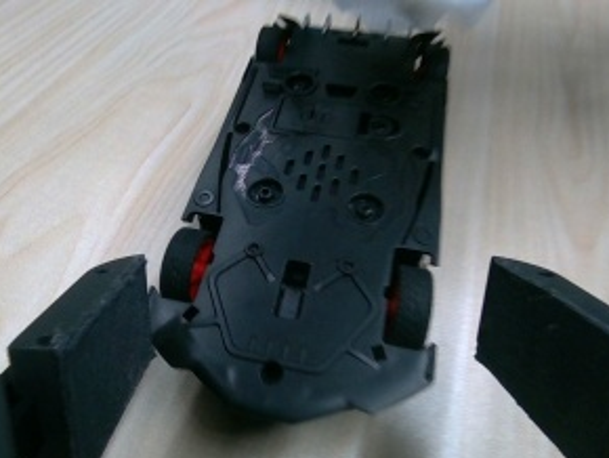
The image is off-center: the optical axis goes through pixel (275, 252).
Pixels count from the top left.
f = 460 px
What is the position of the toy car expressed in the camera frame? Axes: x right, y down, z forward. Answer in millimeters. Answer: (4, 11, 97)
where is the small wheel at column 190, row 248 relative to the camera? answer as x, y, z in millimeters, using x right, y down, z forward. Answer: (-19, -1, 101)
